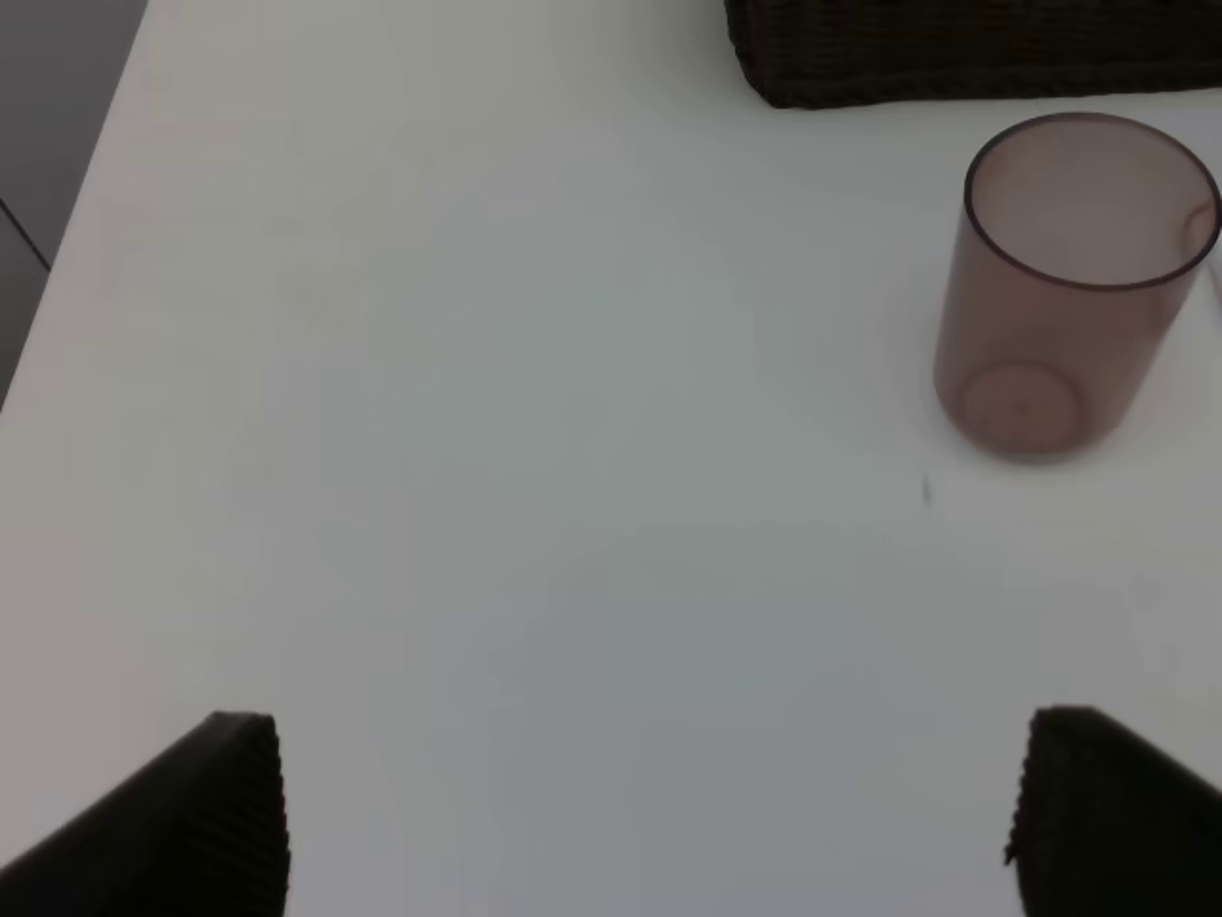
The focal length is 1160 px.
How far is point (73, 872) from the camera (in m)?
0.083
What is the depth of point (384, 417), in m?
0.422
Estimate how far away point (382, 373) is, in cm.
43.3
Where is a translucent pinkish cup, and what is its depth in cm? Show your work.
Location: (1089, 228)
Edges: (970, 438), (1135, 123)
Apparent span = sqrt((1135 - 970)^2 + (438 - 123)^2) = 356 px
Physical span ≈ 10.8 cm
Distance from the camera = focal length * physical span / apparent span = 1160 * 10.8 / 356 = 35.2 cm
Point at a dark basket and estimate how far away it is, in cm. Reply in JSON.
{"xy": [808, 52], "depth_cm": 46.8}
